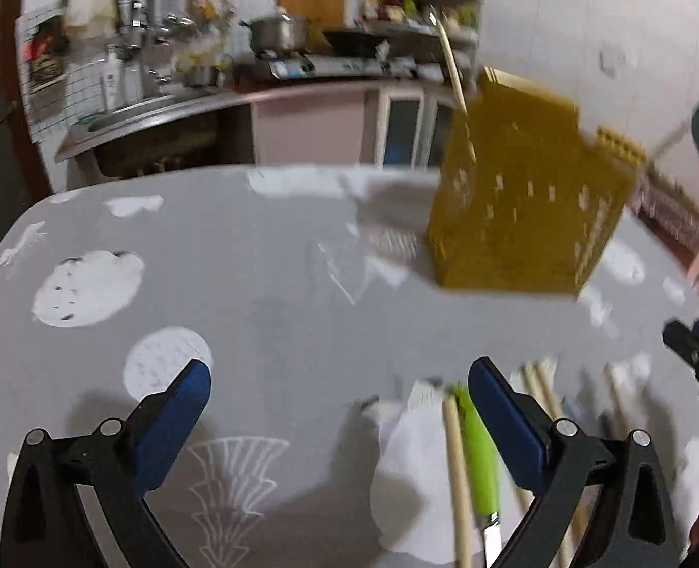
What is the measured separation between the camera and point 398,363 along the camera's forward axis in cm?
18.9

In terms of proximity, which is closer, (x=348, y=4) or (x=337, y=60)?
(x=337, y=60)

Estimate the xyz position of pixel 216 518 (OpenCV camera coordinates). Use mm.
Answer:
(-62, 114, 110)

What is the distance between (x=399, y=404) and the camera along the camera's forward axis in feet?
0.557

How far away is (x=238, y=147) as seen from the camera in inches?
38.63

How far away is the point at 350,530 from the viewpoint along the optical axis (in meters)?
0.115

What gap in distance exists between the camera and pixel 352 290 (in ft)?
0.756

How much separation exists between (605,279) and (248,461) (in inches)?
14.94

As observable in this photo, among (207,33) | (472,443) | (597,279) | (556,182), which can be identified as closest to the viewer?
(472,443)

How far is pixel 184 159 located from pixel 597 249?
109.3 centimetres

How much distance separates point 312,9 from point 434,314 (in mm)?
1728

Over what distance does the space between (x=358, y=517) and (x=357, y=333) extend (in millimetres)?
115

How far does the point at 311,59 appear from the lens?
930 millimetres

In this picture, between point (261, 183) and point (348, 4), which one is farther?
point (348, 4)

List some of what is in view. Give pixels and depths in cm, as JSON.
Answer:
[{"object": "kitchen counter", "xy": [216, 103], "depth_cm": 74.6}, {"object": "steel pot", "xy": [279, 32], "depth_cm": 87.1}, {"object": "yellow slotted utensil holder", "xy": [526, 195], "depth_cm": 18.2}, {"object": "grey patterned tablecloth", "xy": [262, 281], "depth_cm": 22.8}, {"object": "green-handled knife", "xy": [478, 454], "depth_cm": 14.3}]

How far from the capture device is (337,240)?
0.886ft

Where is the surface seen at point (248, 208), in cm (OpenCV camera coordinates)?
(-9.9, -7.4, 29.4)

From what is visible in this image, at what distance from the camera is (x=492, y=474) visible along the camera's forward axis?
13.4cm
